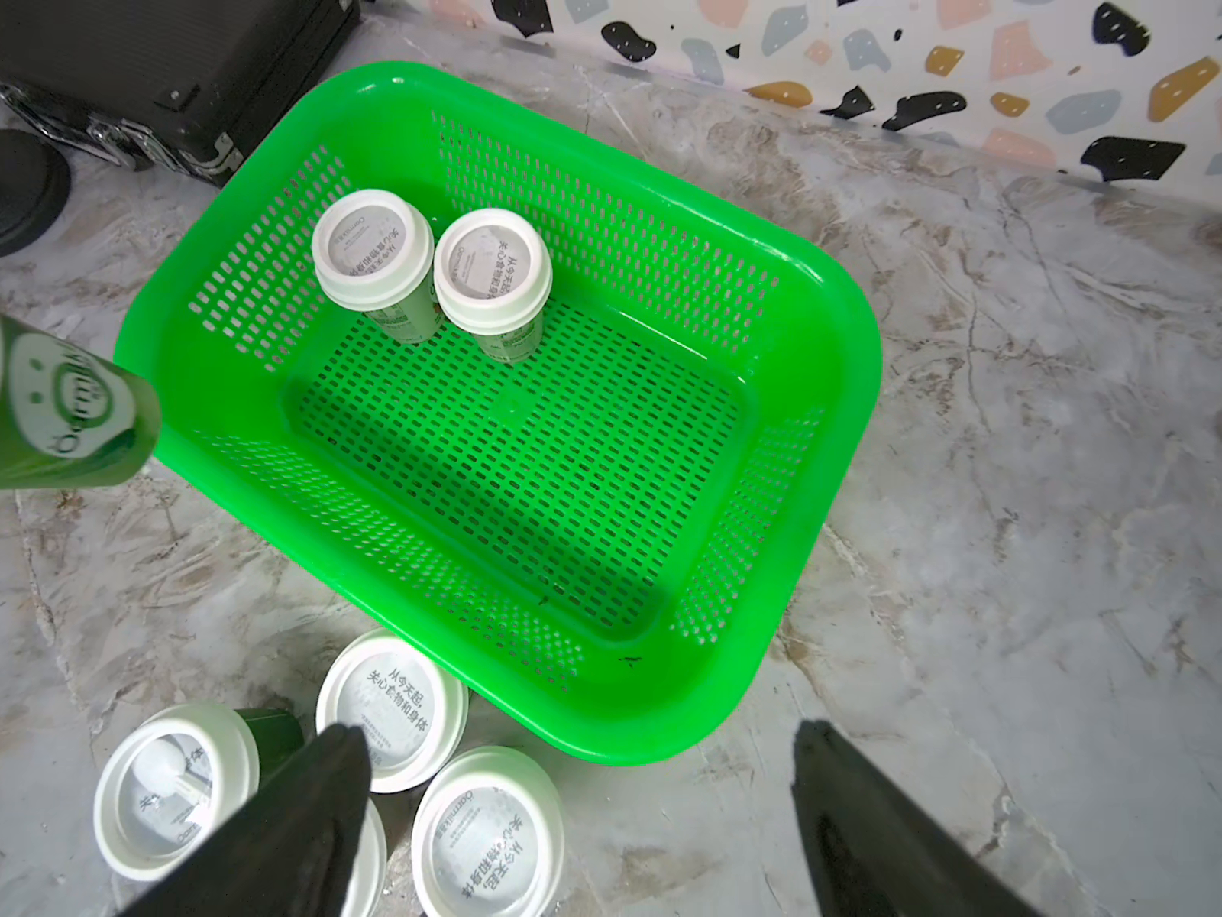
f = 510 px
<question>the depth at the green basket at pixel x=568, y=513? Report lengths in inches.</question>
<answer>about 13.3 inches</answer>
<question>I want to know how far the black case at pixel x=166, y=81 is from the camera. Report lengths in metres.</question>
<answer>about 0.385 metres</answer>
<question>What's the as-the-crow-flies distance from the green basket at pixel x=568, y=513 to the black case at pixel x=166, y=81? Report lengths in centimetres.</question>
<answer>about 42.7 centimetres</answer>
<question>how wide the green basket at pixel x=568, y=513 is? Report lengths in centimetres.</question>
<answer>about 26.7 centimetres</answer>
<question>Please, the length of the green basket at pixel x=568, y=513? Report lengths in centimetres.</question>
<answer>about 37.4 centimetres</answer>
